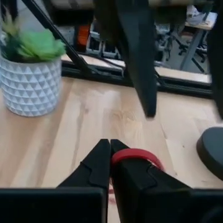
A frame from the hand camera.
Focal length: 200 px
The photo places the spot at x=140, y=8 at a depth of eleven centimetres.
The spot at x=43, y=164 is at a depth of thirty-four centimetres.
The camera sees the spot at x=17, y=141 at a depth of thirty-six centimetres.
Of the spot at x=55, y=177 and the spot at x=199, y=180, the more distant from the viewpoint is the spot at x=199, y=180.
From the lens, the spot at x=6, y=38 is about thirty-six centimetres away.
